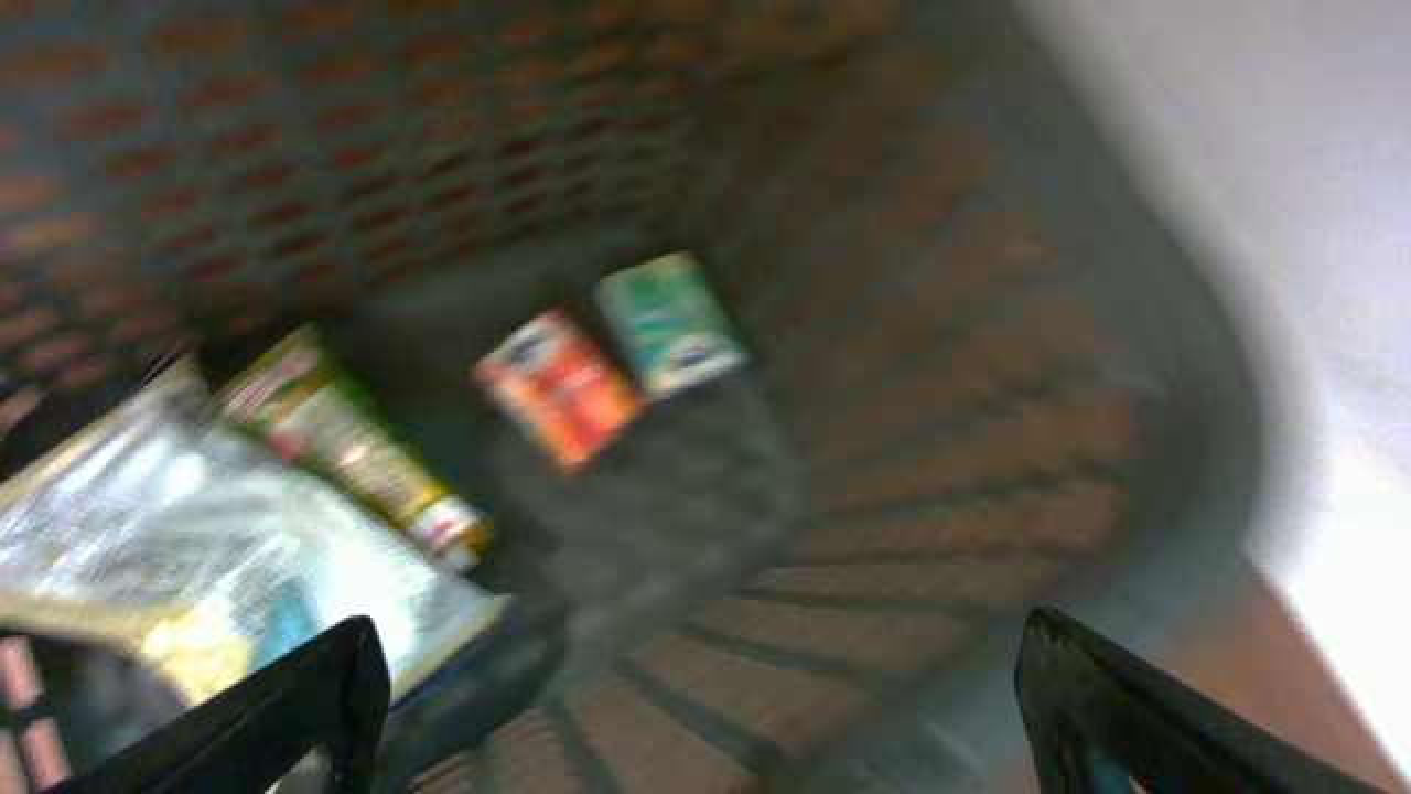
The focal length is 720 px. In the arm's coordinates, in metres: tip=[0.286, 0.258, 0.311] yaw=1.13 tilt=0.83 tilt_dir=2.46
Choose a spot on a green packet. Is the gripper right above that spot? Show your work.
Green packet: at (292, 400)
Spot straight below the gripper: (553, 649)
Error right in the picture ≈ -0.136 m
Error up in the picture ≈ 0.113 m
Picture right, in the arm's axes = (cos(yaw), sin(yaw)) = (cos(1.13), sin(1.13)) = (0.427, 0.904)
Picture up, in the arm's axes = (-sin(yaw), cos(yaw)) = (-0.904, 0.427)
Move = error right · picture right + error up · picture up = -0.136 · (0.427, 0.904) + 0.113 · (-0.904, 0.427) = (-0.160, -0.075) m
Goal = tip + move = (0.286, 0.258) + (-0.160, -0.075) = (0.126, 0.183) m
Distance to move = √((-0.160)² + (-0.075)²) = 0.177 m
Lined up (within 0.02 m)? 0.177 ≥ 0.02, so no
